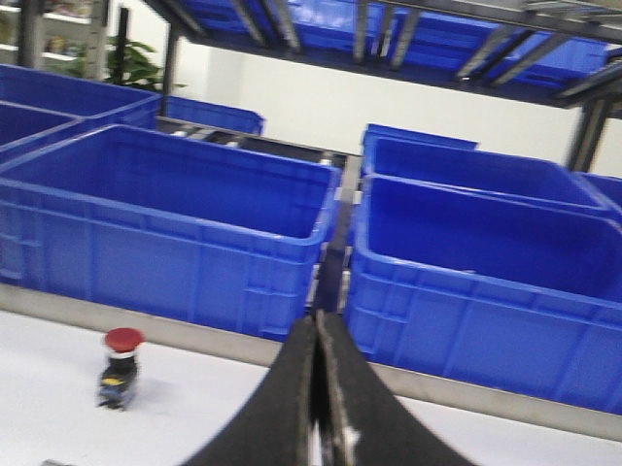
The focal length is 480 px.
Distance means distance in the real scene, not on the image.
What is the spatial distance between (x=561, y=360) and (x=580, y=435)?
10.2cm

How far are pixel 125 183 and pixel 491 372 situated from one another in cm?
68.3

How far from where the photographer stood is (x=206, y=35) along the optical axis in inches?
93.81

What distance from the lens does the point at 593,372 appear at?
0.570 m

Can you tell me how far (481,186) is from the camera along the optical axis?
3.619ft

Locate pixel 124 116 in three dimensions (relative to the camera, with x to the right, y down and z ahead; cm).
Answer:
(-38.1, -21.9, 100.3)

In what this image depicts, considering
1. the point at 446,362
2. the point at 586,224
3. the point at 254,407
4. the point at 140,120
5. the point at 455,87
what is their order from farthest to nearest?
the point at 455,87, the point at 140,120, the point at 586,224, the point at 446,362, the point at 254,407

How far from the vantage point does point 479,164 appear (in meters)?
1.094

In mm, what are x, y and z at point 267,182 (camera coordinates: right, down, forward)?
(-72, -72, 856)

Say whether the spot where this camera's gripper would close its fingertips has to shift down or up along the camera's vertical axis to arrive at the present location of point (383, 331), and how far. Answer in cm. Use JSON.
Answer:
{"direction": "down", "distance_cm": 10.4}

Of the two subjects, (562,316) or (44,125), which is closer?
(562,316)

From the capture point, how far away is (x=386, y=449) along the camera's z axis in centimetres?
6.4

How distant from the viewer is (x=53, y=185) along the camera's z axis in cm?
71.8

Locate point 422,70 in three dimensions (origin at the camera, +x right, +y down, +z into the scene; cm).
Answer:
(53.8, -71.4, 226.5)

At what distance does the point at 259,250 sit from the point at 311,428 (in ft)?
1.627

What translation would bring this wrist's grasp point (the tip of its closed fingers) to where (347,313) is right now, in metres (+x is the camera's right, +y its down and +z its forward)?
(0.048, 0.086, 0.501)

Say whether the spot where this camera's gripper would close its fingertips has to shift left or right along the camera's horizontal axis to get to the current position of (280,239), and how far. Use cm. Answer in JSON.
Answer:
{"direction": "left", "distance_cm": 3.5}

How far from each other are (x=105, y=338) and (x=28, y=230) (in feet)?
0.715

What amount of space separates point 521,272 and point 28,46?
138.4cm

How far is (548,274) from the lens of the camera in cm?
85.3

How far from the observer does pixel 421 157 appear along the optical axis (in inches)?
43.42

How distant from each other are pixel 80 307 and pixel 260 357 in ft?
0.804

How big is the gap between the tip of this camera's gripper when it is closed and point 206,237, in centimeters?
47.4

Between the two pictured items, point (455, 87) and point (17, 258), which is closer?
point (17, 258)

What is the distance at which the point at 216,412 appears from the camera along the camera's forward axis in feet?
1.697

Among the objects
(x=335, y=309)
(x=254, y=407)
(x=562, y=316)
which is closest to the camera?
(x=254, y=407)
